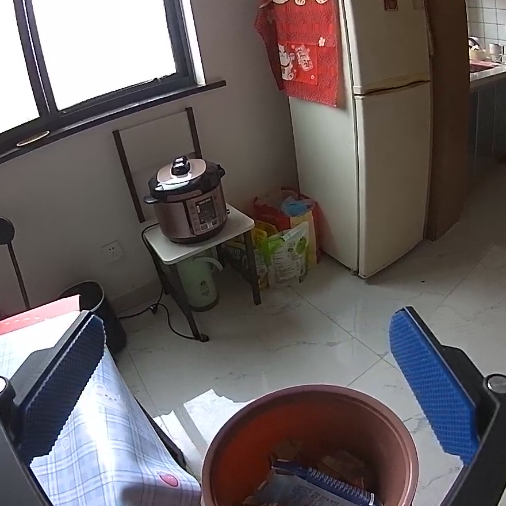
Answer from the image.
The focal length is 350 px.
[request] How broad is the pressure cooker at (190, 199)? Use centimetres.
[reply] About 28.3 cm.
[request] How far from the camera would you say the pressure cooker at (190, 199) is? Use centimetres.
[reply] About 120.8 cm.
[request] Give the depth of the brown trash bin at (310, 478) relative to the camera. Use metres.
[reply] About 0.358 m.
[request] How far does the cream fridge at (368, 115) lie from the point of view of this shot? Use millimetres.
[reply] About 1209 mm.
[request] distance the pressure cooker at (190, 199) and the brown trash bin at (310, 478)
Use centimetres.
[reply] About 97.3 cm.
